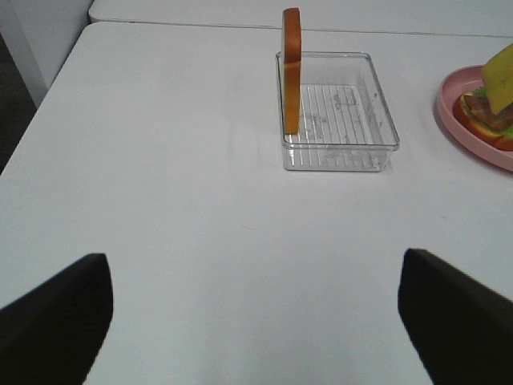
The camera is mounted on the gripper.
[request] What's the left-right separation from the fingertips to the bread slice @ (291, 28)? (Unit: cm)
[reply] right: 5 cm
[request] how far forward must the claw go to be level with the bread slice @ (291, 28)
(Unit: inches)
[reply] around 15 in
